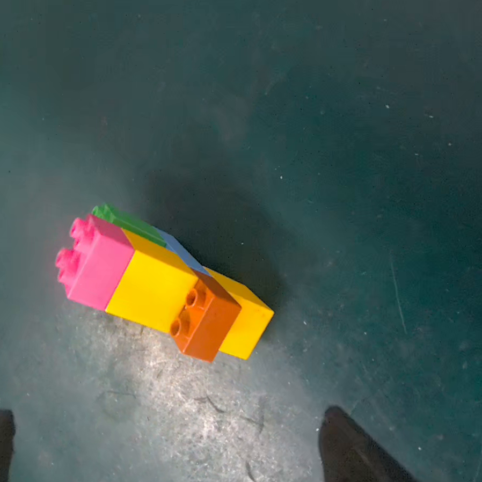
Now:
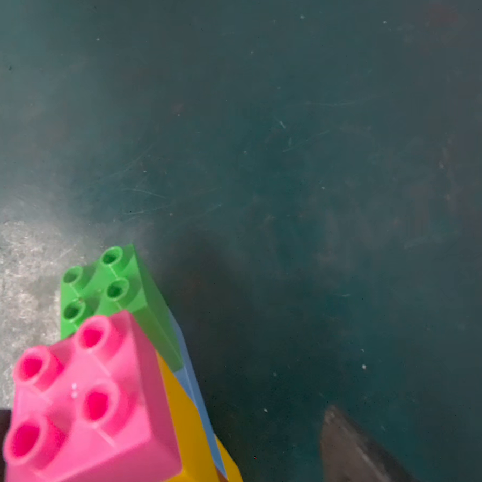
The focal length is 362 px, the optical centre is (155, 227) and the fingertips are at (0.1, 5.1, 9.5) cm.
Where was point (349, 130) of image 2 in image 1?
[198, 56]
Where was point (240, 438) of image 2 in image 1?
[237, 267]
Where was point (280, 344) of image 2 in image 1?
[230, 201]
